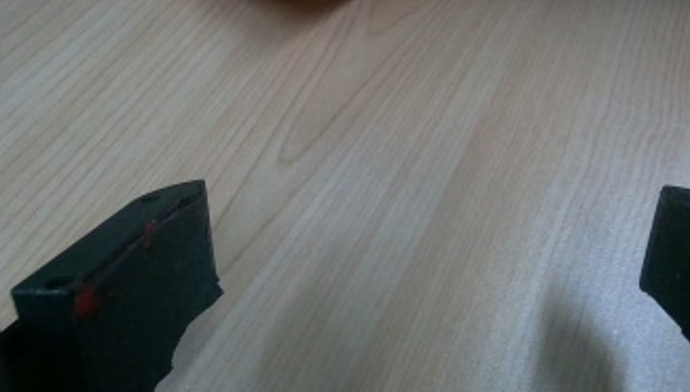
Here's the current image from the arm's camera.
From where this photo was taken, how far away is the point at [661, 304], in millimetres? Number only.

82

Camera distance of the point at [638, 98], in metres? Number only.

0.133

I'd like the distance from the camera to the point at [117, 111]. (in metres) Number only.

0.155

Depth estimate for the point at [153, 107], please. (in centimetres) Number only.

15.4

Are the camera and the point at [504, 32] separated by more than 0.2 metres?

no

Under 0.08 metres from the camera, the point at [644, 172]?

no

